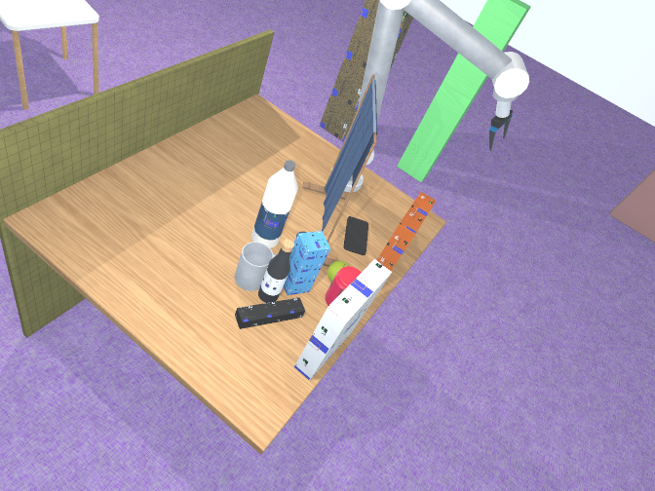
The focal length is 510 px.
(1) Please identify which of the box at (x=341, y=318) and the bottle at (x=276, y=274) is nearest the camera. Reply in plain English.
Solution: Between the box at (x=341, y=318) and the bottle at (x=276, y=274), the one that comes first in depth is the box.
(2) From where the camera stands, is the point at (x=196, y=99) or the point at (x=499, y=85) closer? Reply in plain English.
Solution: Of the point at (x=499, y=85) and the point at (x=196, y=99), the one nearer the lens is the point at (x=499, y=85).
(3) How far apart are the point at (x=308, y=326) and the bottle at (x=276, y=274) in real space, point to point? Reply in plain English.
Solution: The Euclidean distance from the point at (x=308, y=326) to the bottle at (x=276, y=274) measures 0.6 feet.
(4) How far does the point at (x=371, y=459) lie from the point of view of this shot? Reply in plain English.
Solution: From where the picture was taken, the point at (x=371, y=459) is about 6.3 feet away.
